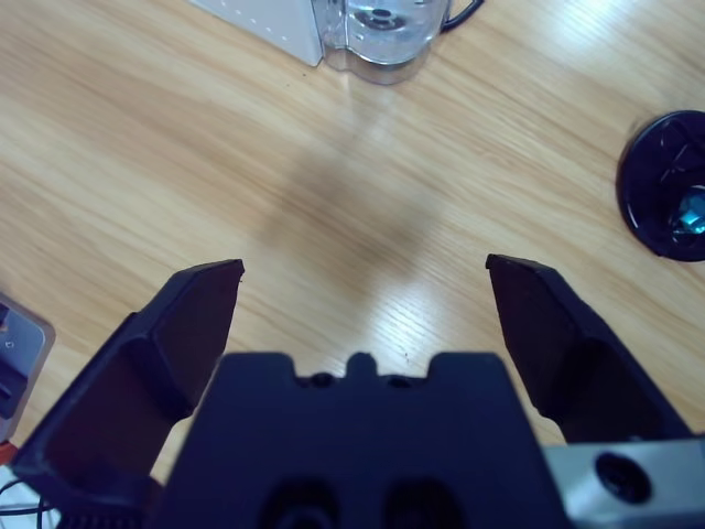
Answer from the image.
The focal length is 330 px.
I want to know how far point (356, 166) is from the camera.
About 24.2cm.
Okay, point (433, 69) versus point (149, 390): which one's closer to the camera?
That would be point (149, 390).
Between point (76, 215) and point (662, 355), how far is it?
46.1cm
